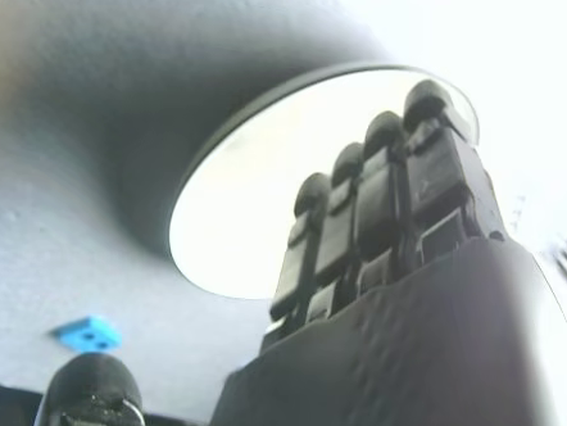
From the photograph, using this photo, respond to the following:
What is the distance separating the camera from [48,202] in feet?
0.68

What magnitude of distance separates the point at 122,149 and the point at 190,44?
0.191ft

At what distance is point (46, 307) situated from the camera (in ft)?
0.89

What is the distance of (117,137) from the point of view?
0.630 ft

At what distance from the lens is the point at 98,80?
6.68 inches

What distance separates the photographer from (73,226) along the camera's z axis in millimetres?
224

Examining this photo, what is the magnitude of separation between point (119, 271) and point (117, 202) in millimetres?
65

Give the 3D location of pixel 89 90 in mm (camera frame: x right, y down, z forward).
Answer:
(-74, -46, 172)

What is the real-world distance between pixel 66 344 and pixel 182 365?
138mm

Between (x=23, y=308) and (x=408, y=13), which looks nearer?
(x=408, y=13)

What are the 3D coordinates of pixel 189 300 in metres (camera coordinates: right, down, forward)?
(-0.073, 0.068, 0.327)

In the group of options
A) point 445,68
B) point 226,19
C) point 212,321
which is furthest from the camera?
point 212,321

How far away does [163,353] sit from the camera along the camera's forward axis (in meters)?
0.39

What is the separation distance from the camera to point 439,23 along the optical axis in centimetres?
20.4

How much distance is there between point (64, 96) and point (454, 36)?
17.9cm

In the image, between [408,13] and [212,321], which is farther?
[212,321]

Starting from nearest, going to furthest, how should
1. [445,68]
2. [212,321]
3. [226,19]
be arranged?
[226,19] < [445,68] < [212,321]

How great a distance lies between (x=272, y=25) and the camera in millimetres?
176

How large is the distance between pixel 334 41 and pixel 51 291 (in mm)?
214

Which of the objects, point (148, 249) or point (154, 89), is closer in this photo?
point (154, 89)

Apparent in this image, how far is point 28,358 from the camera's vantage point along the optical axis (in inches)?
12.20

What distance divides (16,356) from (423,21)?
33.1 cm

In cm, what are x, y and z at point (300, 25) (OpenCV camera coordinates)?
(0.7, -7.7, 18.0)
